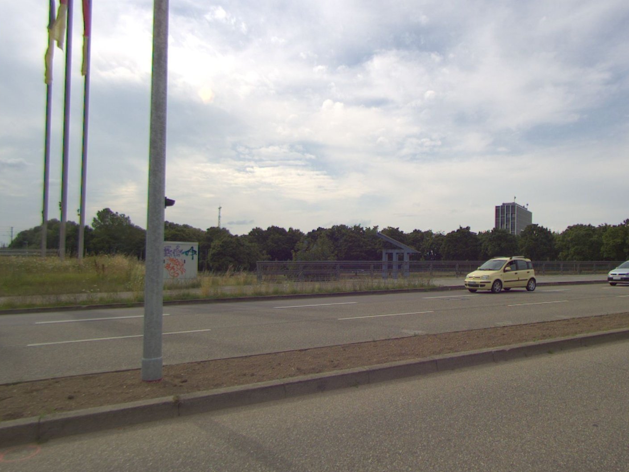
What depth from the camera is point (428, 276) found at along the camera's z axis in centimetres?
2114

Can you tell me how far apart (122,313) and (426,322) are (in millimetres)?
8173

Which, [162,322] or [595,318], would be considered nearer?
[595,318]

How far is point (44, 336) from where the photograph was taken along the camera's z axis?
28.3 ft

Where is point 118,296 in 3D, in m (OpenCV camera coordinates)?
(-6.53, 1.98, 15.34)

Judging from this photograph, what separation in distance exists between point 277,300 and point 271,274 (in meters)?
6.82

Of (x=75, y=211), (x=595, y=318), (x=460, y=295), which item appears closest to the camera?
(x=595, y=318)

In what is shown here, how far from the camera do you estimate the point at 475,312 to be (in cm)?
1051

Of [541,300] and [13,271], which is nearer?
[541,300]

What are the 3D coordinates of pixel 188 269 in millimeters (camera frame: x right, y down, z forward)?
(-6031, 1598, 21803)

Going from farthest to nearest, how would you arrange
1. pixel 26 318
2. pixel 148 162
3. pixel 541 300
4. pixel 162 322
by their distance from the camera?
pixel 541 300, pixel 26 318, pixel 162 322, pixel 148 162

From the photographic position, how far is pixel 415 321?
367 inches

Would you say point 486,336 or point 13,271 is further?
point 13,271

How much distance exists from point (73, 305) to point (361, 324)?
1002cm

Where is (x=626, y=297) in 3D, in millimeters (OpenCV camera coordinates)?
(10191, 1926, 13443)

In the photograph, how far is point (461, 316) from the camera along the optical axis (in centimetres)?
1004

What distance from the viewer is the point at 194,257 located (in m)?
21.9

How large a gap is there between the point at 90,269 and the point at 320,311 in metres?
14.2

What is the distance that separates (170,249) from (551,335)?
1831cm

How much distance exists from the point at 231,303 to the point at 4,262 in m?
14.5

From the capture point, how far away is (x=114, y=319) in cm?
1084

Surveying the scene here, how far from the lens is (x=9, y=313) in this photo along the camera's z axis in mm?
13200

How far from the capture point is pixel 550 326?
283 inches
